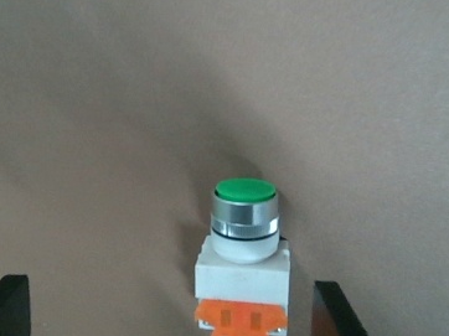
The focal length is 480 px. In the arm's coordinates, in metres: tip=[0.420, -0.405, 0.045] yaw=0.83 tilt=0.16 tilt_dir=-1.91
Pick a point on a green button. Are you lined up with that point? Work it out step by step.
Green button: pixel (241, 260)
Where the gripper would land: (197, 247)
Gap right in the picture ~ 0.022 m
Gap up in the picture ~ 0.007 m (as if seen from straight overhead; perspective puts the point's pixel below the landing spot)
Picture right, in the arm's axes = (cos(yaw), sin(yaw)) = (cos(0.83), sin(0.83)) = (0.675, 0.738)
Picture up, in the arm's axes = (-sin(yaw), cos(yaw)) = (-0.738, 0.675)
Move = gap right * picture right + gap up * picture up = 0.022 * (0.675, 0.738) + 0.007 * (-0.738, 0.675) = (0.010, 0.021) m
Goal = tip + move = (0.420, -0.405) + (0.010, 0.021) = (0.430, -0.384) m
Length of the move = sqrt(0.010**2 + 0.021**2) = 0.023 m
Lined up (within 0.02 m)? 0.023 >= 0.02, so no
